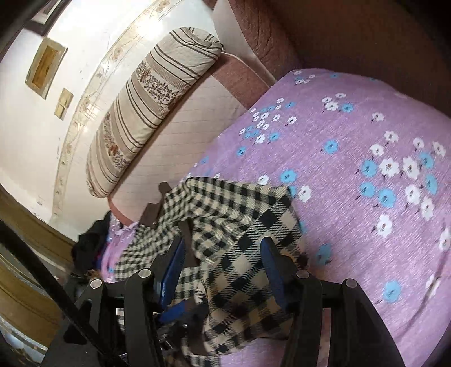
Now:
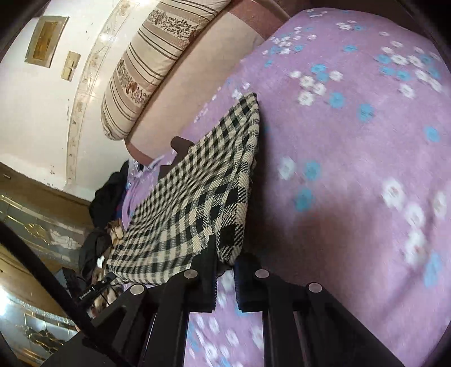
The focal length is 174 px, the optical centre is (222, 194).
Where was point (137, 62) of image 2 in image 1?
[120, 123]
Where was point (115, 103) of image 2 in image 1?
[98, 161]
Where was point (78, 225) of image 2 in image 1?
[60, 260]
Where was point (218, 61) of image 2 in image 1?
[197, 134]
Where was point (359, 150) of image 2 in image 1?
hidden
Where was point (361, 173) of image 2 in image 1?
hidden
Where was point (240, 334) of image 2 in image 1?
out of view
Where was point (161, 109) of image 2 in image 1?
[140, 176]
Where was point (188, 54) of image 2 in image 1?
[167, 123]
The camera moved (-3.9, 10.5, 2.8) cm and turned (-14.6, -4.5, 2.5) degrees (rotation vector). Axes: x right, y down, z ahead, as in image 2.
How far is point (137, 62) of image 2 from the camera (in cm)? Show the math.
Match in image 1: (120, 123)
Lens distortion: too large to triangulate
Estimated depth ≈ 42.8 cm
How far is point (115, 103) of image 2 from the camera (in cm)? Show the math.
Match in image 1: (98, 161)
Lens distortion: too large to triangulate
Estimated depth ≈ 52.6 cm
